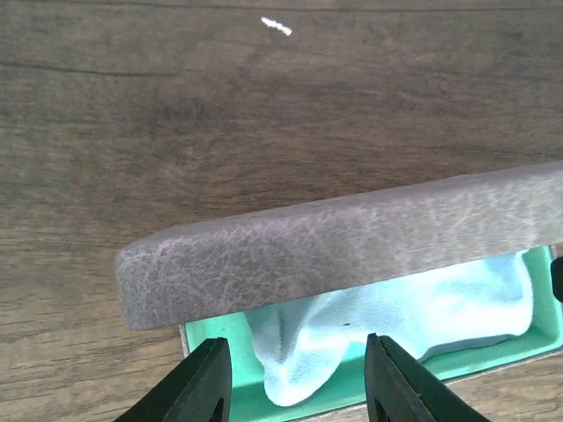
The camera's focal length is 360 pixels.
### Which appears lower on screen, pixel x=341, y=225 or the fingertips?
the fingertips

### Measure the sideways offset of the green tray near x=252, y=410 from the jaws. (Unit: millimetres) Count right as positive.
-18

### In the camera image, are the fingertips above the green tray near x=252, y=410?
yes

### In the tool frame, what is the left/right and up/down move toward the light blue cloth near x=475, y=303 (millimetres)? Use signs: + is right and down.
76, 24

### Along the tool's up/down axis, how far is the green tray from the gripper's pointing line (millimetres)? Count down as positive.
54

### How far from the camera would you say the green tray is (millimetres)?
142

